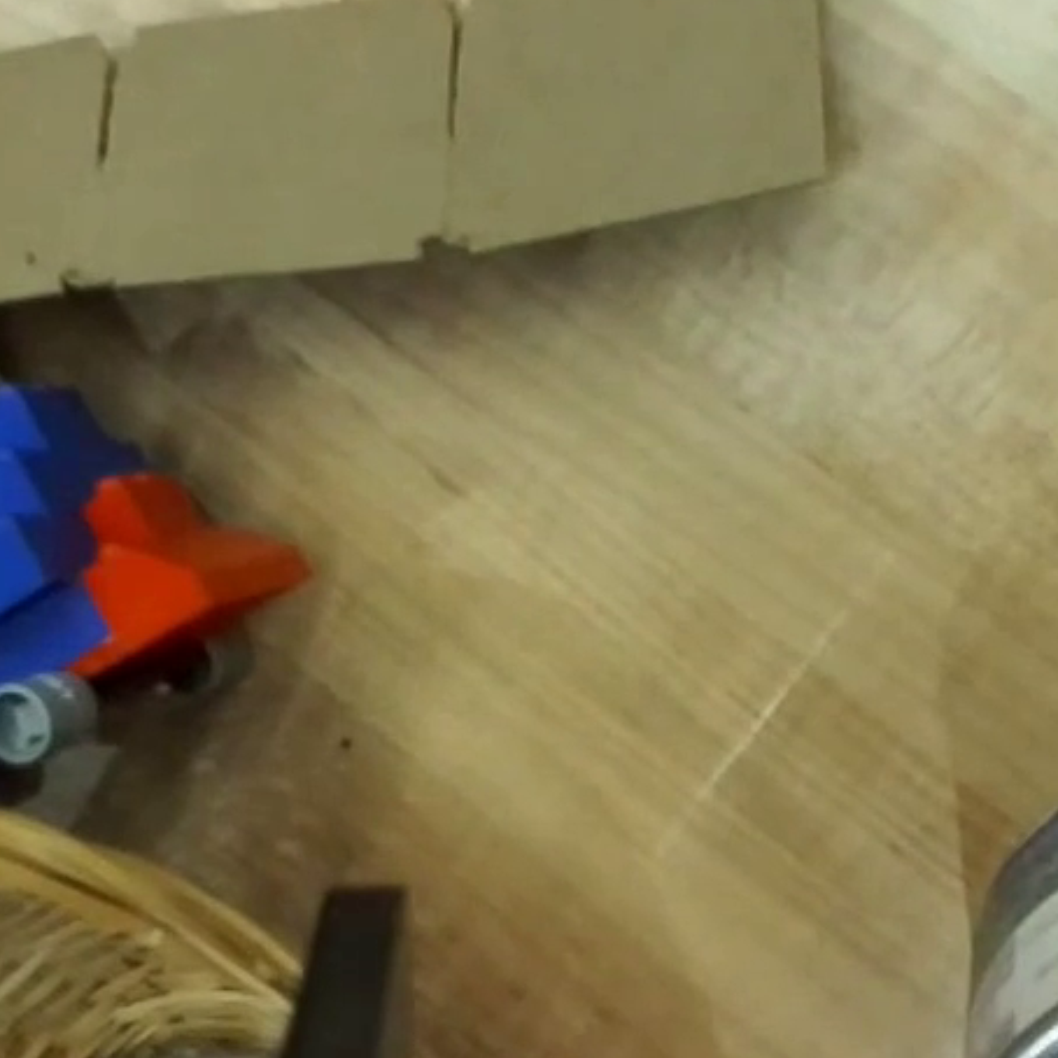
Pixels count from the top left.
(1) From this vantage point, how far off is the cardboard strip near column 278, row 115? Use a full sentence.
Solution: The z-distance from the camera to the cardboard strip near column 278, row 115 is 24 centimeters.
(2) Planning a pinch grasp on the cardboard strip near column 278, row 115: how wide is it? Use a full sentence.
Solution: A gripper closing on the cardboard strip near column 278, row 115 needs an opening of about 5 centimeters.
